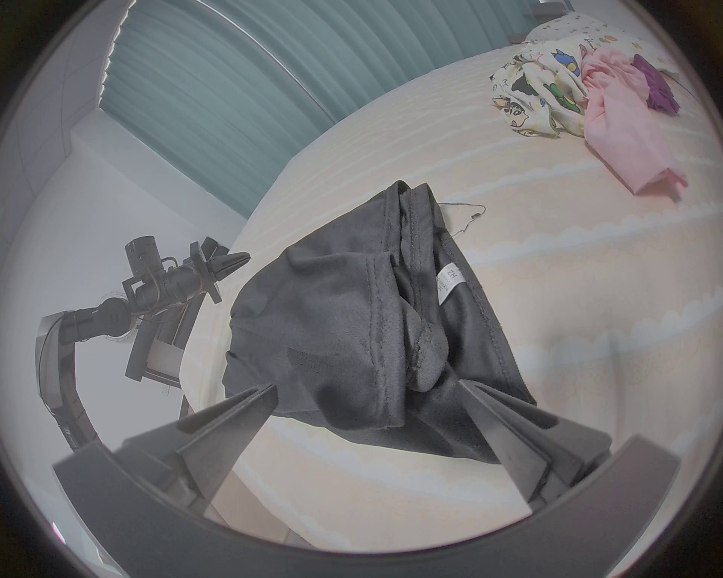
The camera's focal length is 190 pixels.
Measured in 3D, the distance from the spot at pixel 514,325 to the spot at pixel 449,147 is 24.5 centimetres.
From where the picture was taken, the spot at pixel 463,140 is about 20.4 centimetres away.
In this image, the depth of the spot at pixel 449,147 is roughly 21.4 centimetres.
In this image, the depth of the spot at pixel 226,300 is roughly 45.9 centimetres.
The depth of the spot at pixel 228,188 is 174.1 centimetres.
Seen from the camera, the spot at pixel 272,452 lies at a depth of 15.4 centimetres.
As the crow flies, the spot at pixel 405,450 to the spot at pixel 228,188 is 252.4 centimetres.
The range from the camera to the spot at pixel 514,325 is 9.8 centimetres.
